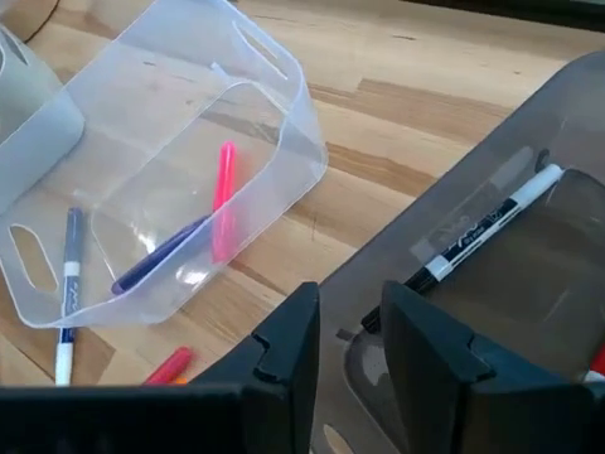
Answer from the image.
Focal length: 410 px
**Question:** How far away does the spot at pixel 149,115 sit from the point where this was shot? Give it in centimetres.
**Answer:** Approx. 34.9 cm

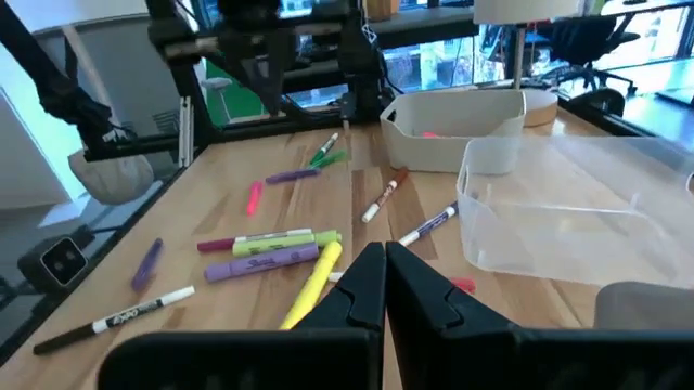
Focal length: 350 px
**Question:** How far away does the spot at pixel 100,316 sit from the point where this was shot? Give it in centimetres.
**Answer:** Approx. 34.6 cm

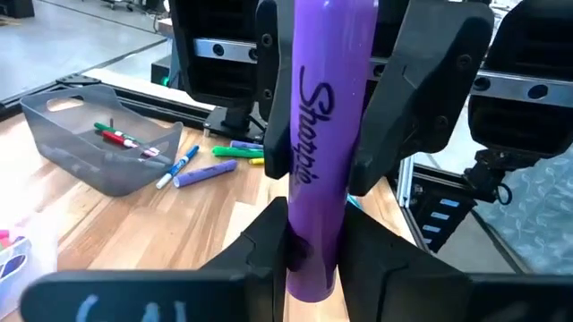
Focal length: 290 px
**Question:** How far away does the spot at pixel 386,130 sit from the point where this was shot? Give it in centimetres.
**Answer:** Approx. 7.8 cm

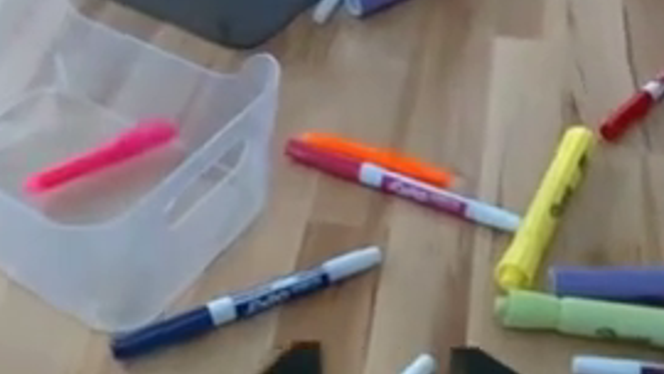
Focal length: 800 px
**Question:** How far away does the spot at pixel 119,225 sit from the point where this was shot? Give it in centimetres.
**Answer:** Approx. 30.8 cm

